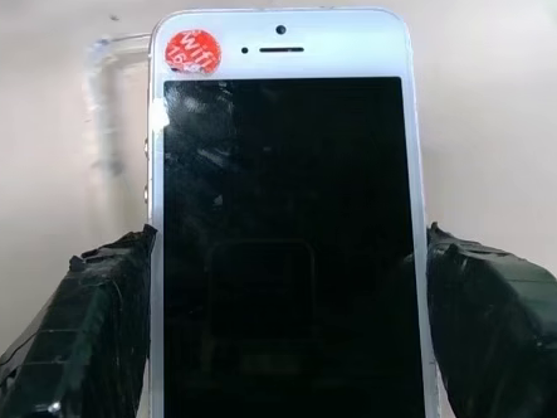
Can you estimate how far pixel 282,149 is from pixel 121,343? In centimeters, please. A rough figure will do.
approx. 5 cm
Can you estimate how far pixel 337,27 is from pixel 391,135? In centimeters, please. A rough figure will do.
approx. 3 cm
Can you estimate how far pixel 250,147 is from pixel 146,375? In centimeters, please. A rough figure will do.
approx. 5 cm
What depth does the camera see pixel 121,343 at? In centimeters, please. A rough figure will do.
approx. 7 cm
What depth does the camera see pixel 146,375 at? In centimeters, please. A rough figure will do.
approx. 9 cm
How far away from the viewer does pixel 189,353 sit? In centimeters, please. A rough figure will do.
approx. 9 cm
